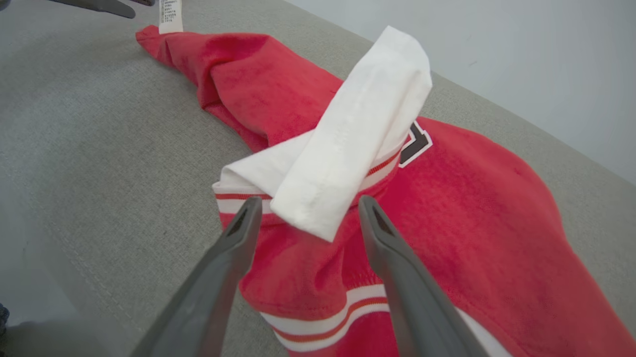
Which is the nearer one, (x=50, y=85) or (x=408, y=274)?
(x=408, y=274)

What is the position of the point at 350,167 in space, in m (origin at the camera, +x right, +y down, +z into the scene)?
(0.014, -0.014, 0.112)

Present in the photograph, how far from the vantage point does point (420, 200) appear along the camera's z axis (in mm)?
129

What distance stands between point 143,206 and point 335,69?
0.720 ft

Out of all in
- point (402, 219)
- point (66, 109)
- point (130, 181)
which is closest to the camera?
point (402, 219)

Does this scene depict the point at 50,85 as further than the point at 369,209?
Yes

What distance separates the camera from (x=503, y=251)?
109 mm

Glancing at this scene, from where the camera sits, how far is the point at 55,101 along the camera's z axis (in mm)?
197

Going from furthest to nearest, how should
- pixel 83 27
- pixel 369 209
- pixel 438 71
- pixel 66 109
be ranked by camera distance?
pixel 438 71 > pixel 83 27 > pixel 66 109 > pixel 369 209

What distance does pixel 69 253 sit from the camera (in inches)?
6.05

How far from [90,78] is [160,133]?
10.9 cm

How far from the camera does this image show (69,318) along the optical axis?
0.143m

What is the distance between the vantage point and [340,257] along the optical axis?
12.4 cm

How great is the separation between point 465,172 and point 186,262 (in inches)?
6.47

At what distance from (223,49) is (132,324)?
181 mm

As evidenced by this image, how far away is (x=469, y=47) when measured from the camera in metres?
0.440

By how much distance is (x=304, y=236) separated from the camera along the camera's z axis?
120mm

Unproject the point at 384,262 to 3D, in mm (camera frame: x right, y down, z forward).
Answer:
(22, 21, 80)

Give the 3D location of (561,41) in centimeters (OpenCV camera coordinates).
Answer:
(39.1, -25.1, 36.4)

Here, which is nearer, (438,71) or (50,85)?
(50,85)

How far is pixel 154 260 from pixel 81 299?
0.190ft

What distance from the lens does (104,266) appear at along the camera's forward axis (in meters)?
0.148

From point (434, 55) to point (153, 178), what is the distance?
1.773 feet
